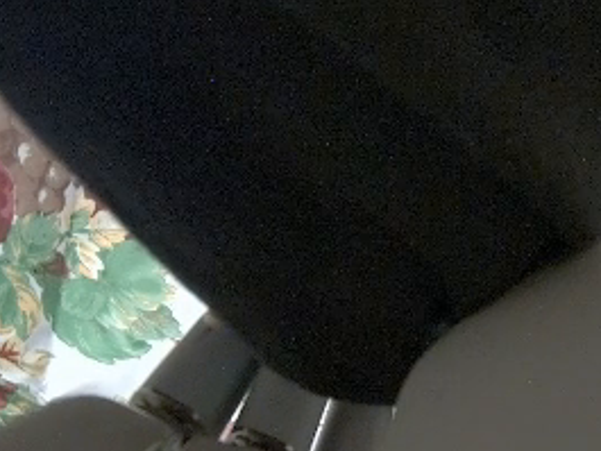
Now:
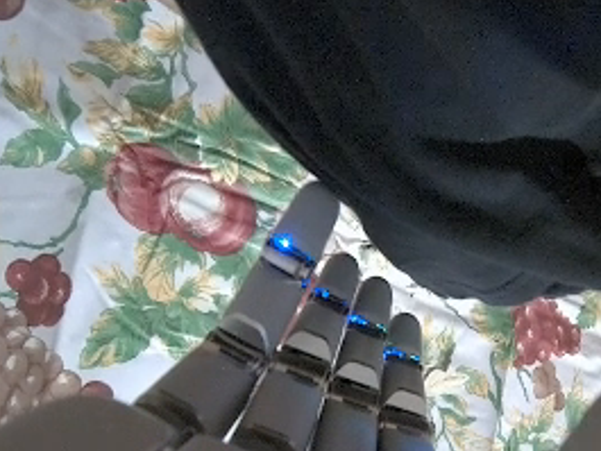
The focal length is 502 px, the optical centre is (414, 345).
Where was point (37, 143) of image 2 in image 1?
out of view
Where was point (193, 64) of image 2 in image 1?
out of view
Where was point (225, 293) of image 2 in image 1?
hidden
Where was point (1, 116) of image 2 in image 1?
out of view
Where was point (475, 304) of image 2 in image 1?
hidden
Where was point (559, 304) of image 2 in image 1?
out of view
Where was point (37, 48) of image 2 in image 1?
out of view
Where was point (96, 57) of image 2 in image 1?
out of view
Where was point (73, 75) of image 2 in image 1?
out of view
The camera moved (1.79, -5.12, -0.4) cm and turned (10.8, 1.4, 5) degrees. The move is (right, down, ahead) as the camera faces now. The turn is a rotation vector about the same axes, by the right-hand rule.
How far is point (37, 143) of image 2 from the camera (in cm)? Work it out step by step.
Same point in image 1: out of view, so can't triangulate
Depth: about 32.4 cm
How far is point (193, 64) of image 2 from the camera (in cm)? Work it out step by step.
Same point in image 1: out of view, so can't triangulate
Depth: about 34.8 cm
